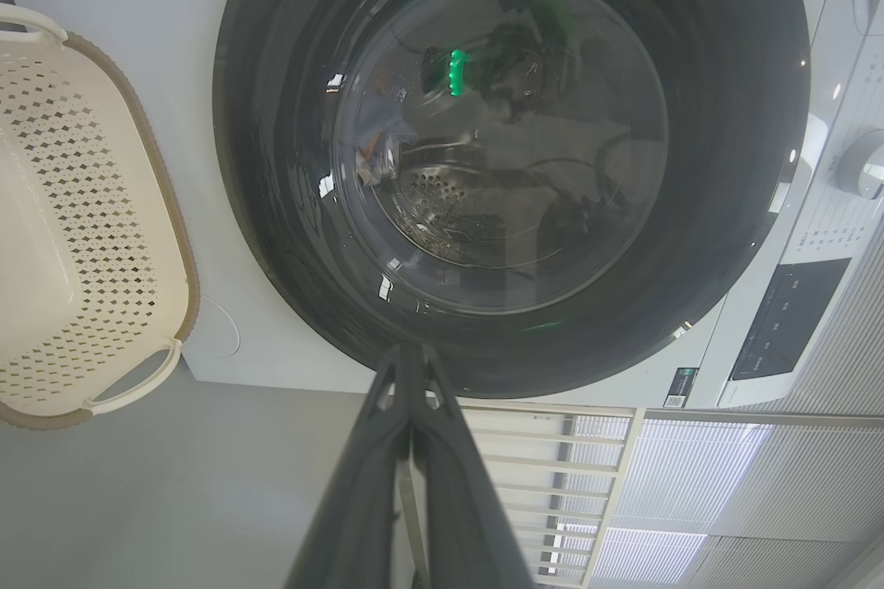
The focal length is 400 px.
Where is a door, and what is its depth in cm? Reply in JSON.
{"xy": [281, 201], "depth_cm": 35.7}
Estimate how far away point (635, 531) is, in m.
0.82
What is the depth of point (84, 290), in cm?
43.0
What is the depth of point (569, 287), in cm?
38.5
